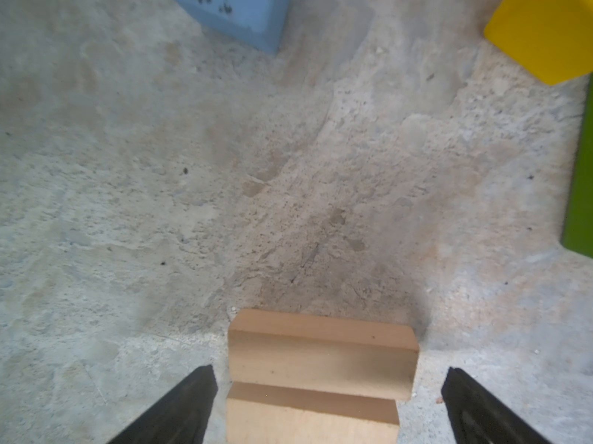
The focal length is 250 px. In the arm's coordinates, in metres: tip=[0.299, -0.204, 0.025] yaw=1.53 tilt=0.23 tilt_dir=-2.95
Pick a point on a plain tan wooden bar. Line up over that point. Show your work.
Plain tan wooden bar: at (346, 356)
Going straight down, the gripper lands at: (328, 370)
Gap right in the image ≈ 0.007 m
Gap up in the image ≈ 0.006 m
Image right, in the arm's axes = (cos(yaw), sin(yaw)) = (cos(1.53), sin(1.53)) = (0.041, 0.999)
Image up, in the arm's axes = (-sin(yaw), cos(yaw)) = (-0.999, 0.041)
Move = gap right × image right + gap up × image up = 0.007 × (0.041, 0.999) + 0.006 × (-0.999, 0.041) = (-0.006, 0.007) m
Target = tip + move = (0.299, -0.204) + (-0.006, 0.007) = (0.293, -0.197) m
Length of the move = √((-0.006)² + 0.007²) = 0.009 m
Lined up already (within 0.02 m)? 0.009 < 0.02, so yes
